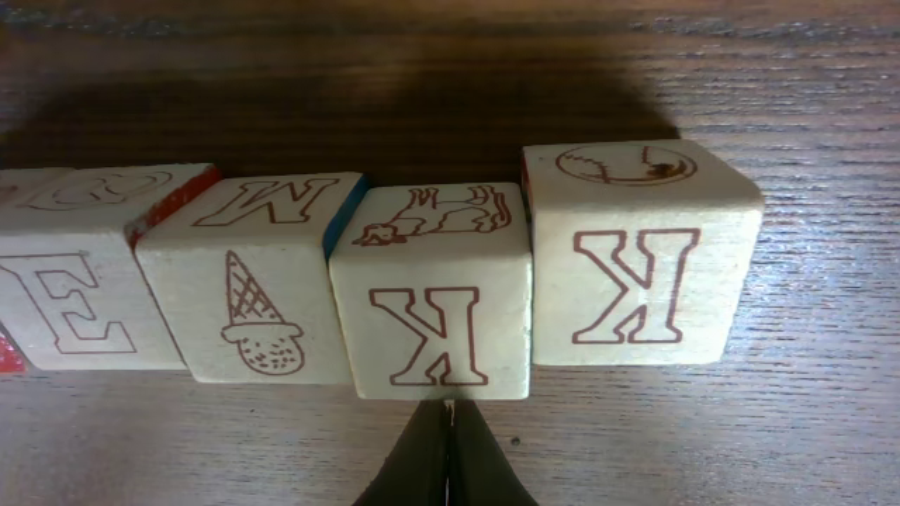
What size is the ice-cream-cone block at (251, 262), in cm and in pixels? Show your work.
Actual size: about 3.8 cm
Edges: (251, 177), (251, 381)
Size in the image = 381 - 177 = 204 px
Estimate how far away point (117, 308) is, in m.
0.075
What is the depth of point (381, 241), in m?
0.070
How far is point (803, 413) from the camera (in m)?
0.116
